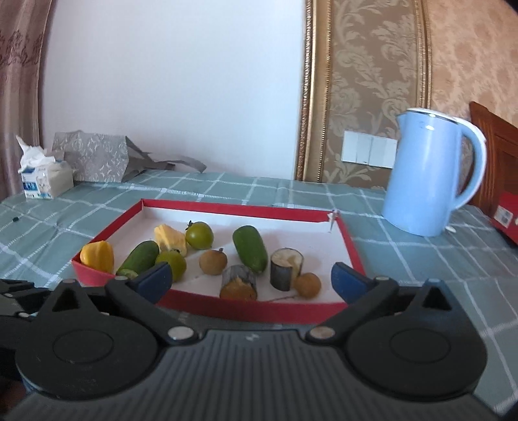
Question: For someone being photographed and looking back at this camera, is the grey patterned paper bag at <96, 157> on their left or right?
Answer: right

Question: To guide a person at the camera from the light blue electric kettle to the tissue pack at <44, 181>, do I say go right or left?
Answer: left

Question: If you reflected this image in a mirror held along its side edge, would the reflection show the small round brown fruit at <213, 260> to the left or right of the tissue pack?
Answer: left

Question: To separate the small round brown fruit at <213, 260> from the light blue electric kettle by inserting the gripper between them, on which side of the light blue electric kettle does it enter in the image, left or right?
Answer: left

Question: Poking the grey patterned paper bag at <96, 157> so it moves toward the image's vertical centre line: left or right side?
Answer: left

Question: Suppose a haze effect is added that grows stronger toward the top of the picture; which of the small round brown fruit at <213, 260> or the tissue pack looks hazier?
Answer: the tissue pack

